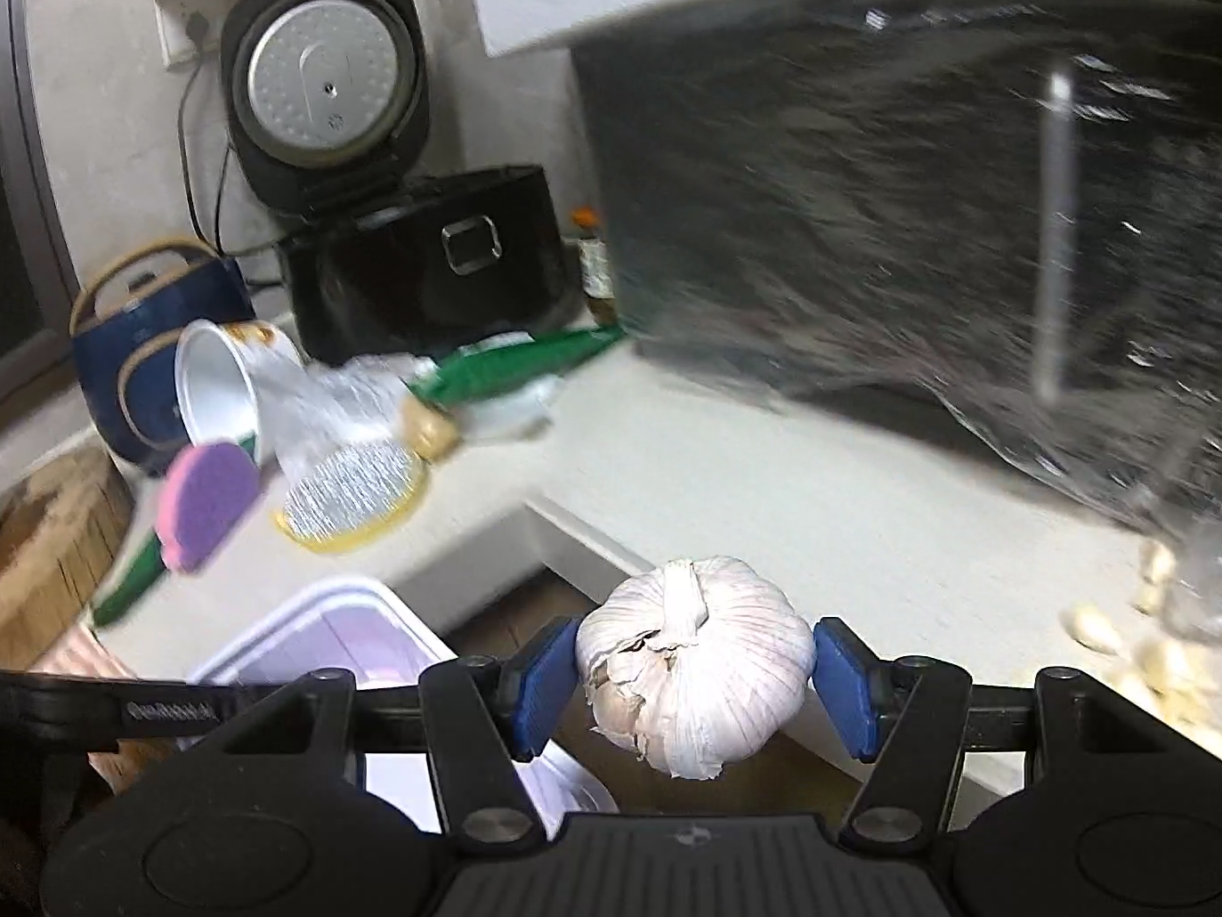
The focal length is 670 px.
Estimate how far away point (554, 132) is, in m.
0.67
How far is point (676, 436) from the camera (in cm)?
42.9
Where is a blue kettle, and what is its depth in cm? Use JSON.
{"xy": [142, 317], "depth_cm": 44.9}
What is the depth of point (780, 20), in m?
0.26
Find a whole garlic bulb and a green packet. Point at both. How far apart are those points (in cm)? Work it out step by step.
Whole garlic bulb: at (694, 664), depth ≈ 12.1 cm
Green packet: at (516, 370), depth ≈ 48.4 cm
Difference in the image plane ≈ 17.2 cm
Depth difference = 48.4 − 12.1 = 36.3 cm
Total distance = √(difference in the image plane² + depth difference²) = √(17.2² + 36.3²) = 40.2 cm
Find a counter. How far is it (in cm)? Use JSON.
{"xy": [819, 495], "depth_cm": 35.2}
